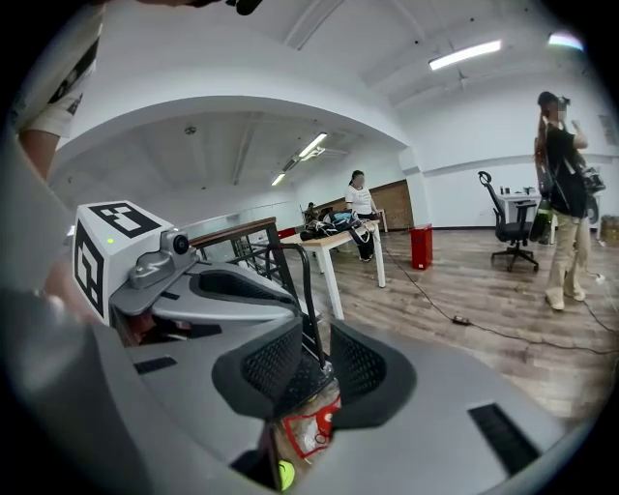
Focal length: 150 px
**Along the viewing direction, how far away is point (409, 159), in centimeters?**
284.1 centimeters

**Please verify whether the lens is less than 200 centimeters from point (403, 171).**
nope

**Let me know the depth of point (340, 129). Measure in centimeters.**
342.2 centimeters

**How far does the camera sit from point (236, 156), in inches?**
159.2 inches

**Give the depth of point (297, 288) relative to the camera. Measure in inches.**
85.2 inches

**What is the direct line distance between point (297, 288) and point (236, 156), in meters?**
4.706 meters

